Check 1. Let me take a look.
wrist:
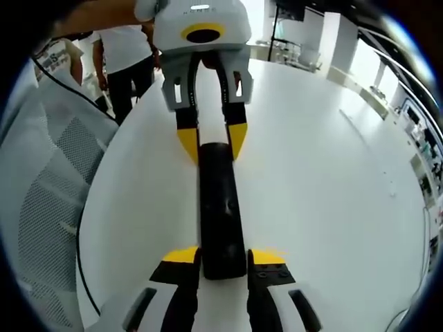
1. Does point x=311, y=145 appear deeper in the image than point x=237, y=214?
Yep.
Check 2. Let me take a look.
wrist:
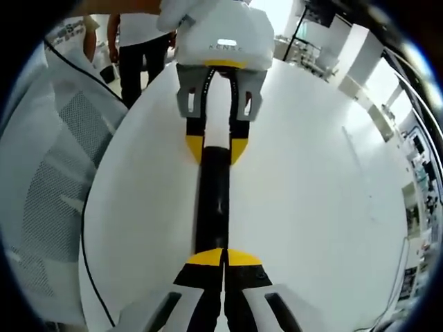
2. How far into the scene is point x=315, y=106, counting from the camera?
About 341 mm from the camera.
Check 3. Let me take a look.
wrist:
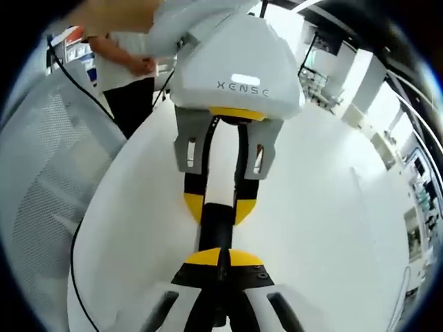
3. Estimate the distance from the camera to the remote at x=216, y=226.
158 mm, roughly.
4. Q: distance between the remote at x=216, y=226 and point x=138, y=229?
Straight line: 101 mm.
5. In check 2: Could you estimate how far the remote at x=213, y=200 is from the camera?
It's 170 mm away.
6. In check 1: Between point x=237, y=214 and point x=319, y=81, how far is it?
Around 718 mm.
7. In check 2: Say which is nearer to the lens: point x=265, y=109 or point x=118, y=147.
Point x=118, y=147, by the look of it.
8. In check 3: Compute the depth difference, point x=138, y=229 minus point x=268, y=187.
Estimated -70 mm.
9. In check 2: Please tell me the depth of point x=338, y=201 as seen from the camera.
Around 212 mm.
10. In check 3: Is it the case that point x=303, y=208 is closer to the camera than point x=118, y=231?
Nope.
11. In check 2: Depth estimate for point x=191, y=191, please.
Approximately 188 mm.
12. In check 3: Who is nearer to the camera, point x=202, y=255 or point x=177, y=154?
Point x=202, y=255 is nearer.
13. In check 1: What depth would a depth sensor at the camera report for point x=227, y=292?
105 mm from the camera.
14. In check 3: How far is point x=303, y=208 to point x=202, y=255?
About 191 mm, straight-line.
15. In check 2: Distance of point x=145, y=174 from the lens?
About 189 mm.
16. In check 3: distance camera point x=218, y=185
Depth: 213 mm.
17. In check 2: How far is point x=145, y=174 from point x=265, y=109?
~268 mm
